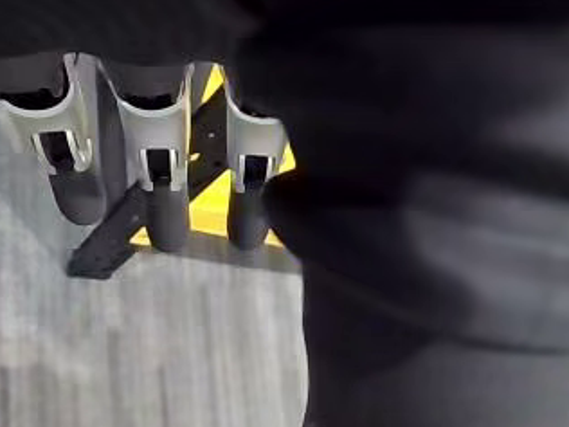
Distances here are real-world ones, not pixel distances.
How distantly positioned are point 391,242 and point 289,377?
2.467ft

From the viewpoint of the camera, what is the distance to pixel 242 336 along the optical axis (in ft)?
2.445

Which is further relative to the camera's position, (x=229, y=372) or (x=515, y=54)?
(x=229, y=372)

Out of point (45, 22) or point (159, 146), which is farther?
point (159, 146)

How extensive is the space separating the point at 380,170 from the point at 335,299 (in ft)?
0.060

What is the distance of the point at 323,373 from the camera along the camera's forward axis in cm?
7.1

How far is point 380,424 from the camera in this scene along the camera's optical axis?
6.6cm

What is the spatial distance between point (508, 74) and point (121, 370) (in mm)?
669

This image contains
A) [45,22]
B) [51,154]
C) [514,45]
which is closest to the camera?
[514,45]

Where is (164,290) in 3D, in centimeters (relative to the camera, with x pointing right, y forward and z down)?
(-16.0, 71.5, 10.4)

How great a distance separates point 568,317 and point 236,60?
0.140 feet

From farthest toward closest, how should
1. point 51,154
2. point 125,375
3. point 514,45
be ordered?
1. point 125,375
2. point 51,154
3. point 514,45

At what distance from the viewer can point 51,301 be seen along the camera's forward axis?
2.096 ft

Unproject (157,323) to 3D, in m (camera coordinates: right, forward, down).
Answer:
(-0.166, 0.691, 0.143)

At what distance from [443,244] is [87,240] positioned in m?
0.636

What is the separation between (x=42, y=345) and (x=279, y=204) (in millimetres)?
634

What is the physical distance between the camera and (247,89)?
0.193ft

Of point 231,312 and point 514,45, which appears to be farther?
point 231,312

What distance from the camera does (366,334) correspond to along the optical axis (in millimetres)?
63

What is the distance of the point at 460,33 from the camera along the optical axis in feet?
0.152

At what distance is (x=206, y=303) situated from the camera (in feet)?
2.422

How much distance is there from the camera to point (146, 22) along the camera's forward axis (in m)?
0.063

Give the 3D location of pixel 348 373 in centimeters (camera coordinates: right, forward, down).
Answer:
(0.8, 6.7, 2.0)
